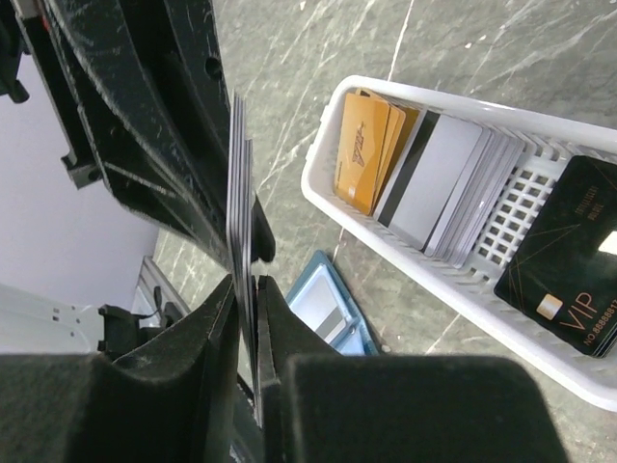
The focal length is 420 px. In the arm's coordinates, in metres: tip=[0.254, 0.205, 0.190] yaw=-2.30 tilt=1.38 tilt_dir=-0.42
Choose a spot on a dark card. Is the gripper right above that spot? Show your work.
Dark card: pixel (578, 280)
Spot straight below the gripper: (475, 312)
Offset right in the image ≈ 0.040 m
Offset up in the image ≈ 0.013 m
Image right, in the arm's axes = (cos(yaw), sin(yaw)) = (cos(-2.30), sin(-2.30)) = (-0.666, -0.746)
Image up, in the arm's axes = (-sin(yaw), cos(yaw)) = (0.746, -0.666)
Move = offset right × image right + offset up × image up = 0.040 × (-0.666, -0.746) + 0.013 × (0.746, -0.666) = (-0.017, -0.038) m
New position = tip + move = (0.254, 0.205) + (-0.017, -0.038) = (0.237, 0.167) m
Length of the move = √((-0.017)² + (-0.038)²) = 0.042 m
Lined up (within 0.02 m)? 0.042 ≥ 0.02, so no
